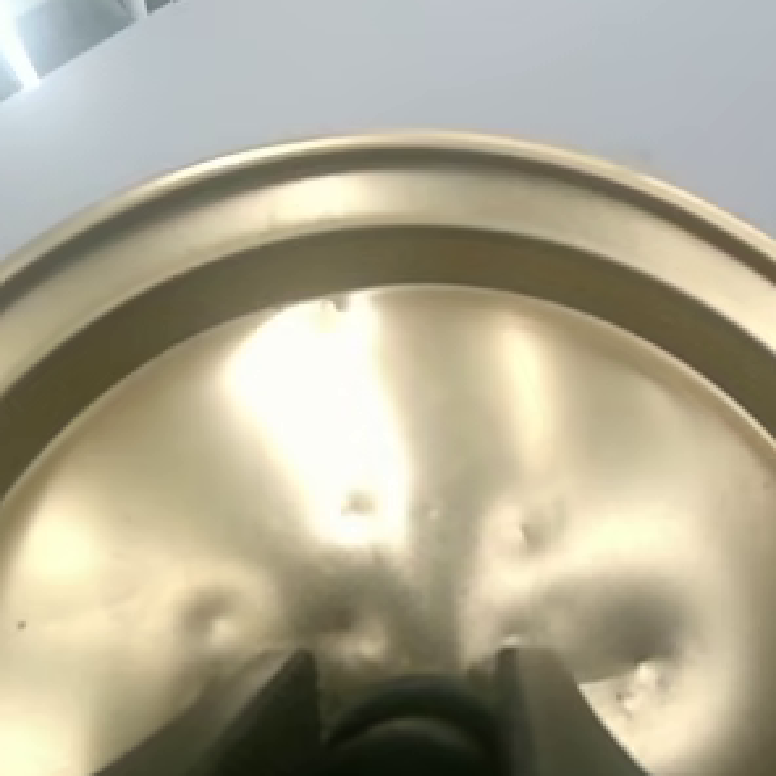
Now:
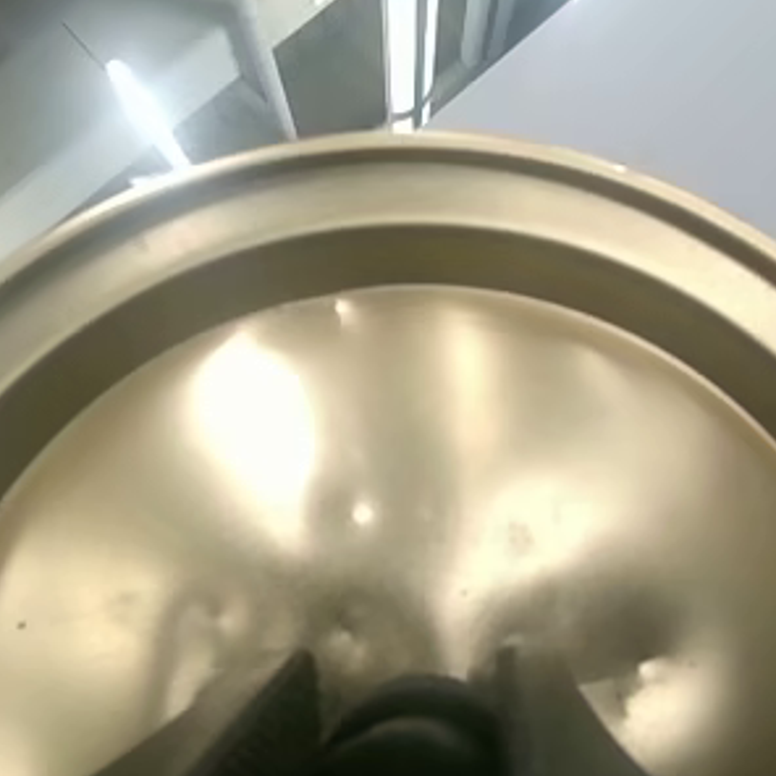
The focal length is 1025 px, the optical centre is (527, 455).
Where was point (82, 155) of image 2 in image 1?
out of view
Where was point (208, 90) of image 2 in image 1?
out of view
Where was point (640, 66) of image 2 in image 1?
out of view
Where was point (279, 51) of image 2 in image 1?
out of view
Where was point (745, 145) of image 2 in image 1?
[615, 52]
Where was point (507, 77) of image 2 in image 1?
out of view
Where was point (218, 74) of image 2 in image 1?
out of view
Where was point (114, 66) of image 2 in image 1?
out of view
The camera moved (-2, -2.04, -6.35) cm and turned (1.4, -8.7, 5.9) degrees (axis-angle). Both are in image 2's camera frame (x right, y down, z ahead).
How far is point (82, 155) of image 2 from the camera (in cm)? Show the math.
Match in image 1: out of view, so can't triangulate
Depth by eye ≈ 295.2 cm
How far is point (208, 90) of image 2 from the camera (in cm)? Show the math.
Match in image 1: out of view, so can't triangulate
Depth by eye ≈ 311.8 cm
